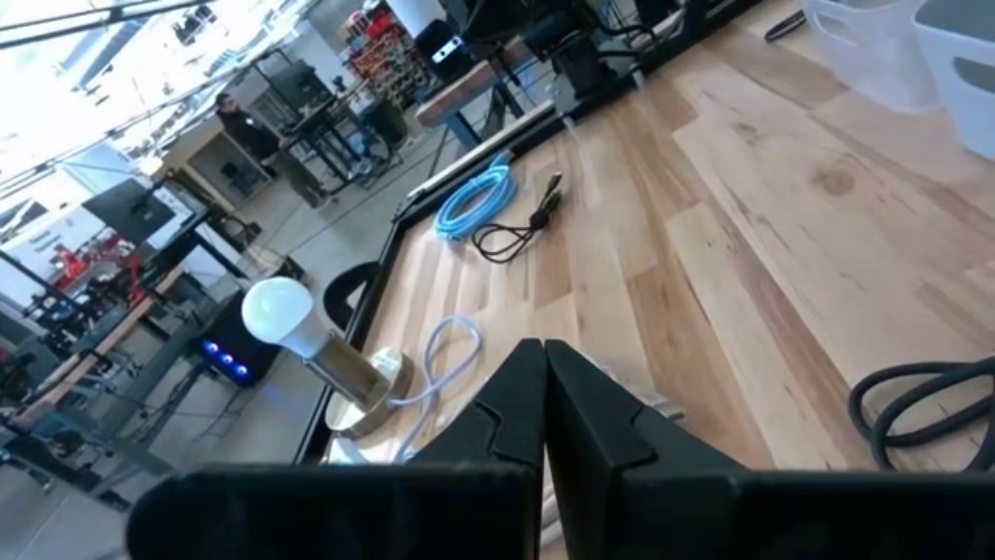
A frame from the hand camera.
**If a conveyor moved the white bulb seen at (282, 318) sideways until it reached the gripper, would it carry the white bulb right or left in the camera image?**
right

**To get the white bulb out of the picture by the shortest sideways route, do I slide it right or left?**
left

